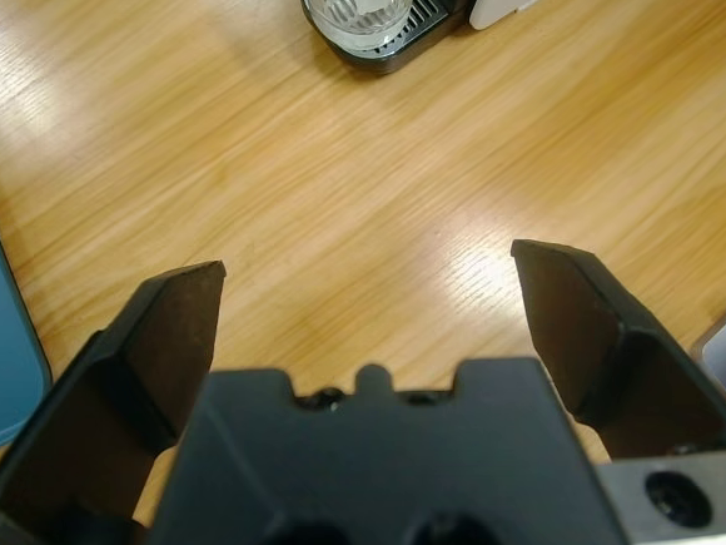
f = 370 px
What depth does the camera see the spot at (651, 78) at? Measure in mm.
285 mm

What depth does the camera see the spot at (632, 333) at? Measure in mm.
70 mm

What depth does the camera see the spot at (336, 164) at? Measure in mm.
259 mm

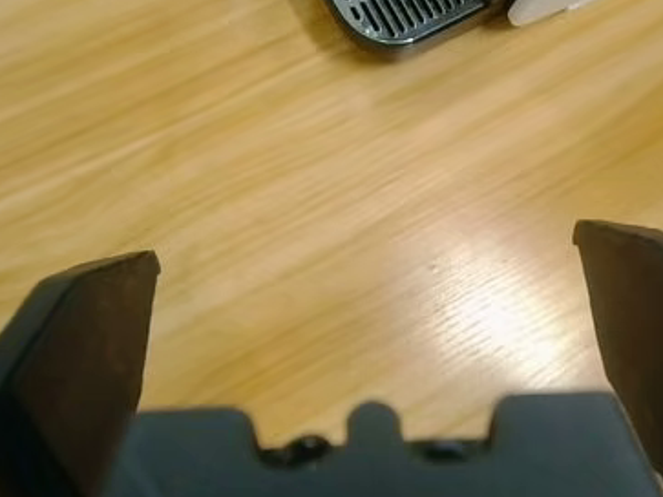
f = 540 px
What depth does the camera see the spot at (583, 214) at? Measure in mm.
312 mm

What depth does the camera see the spot at (4, 196) at? Measure in mm.
272 mm

What depth does the camera see the spot at (185, 37) at? Measure in mm.
298 mm

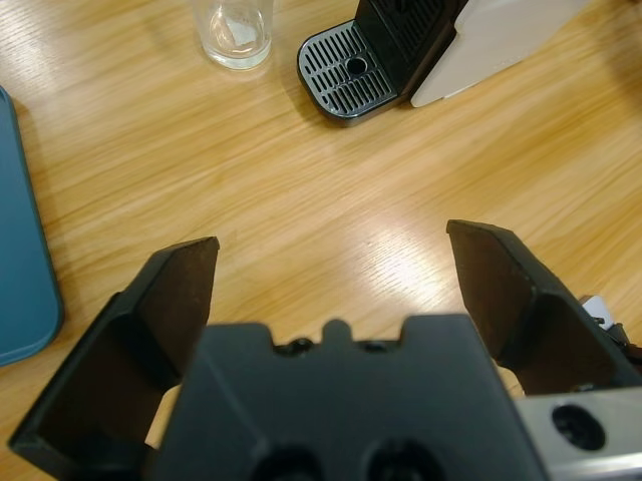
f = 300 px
What depth does the camera see the slotted drip tray near (346, 73) at? Measure in mm.
274 mm

What depth does the camera see the spot at (300, 126) at? Measure in mm.
288 mm

What depth does the camera see the spot at (288, 65) at? Measure in mm.
290 mm

